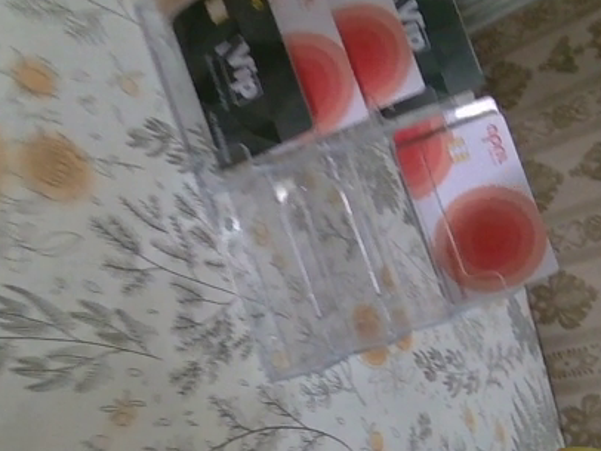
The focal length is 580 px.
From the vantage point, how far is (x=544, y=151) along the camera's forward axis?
0.723 metres

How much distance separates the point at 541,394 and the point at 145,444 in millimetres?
487

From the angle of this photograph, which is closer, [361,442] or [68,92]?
[68,92]

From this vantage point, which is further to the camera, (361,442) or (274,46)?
(361,442)

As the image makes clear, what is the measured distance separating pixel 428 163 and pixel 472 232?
0.042 meters

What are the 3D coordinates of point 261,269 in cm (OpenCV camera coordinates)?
(-2.1, 2.3, 29.9)

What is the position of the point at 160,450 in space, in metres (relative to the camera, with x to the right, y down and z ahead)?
(-0.054, 0.087, 0.214)

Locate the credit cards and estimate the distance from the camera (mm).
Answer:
[323, 64], 288 mm

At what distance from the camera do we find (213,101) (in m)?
0.294

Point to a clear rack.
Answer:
[330, 271]

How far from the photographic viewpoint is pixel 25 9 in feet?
0.764

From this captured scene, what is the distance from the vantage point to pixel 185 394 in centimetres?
23.3

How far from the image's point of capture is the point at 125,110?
25.9 cm

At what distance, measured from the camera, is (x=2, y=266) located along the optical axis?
0.617ft

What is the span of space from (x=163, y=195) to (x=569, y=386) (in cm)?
55.7

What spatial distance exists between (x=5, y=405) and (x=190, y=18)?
20.6 cm

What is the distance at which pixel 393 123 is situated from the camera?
12.06 inches

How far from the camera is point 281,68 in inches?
11.15

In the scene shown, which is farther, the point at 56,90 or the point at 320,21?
the point at 320,21
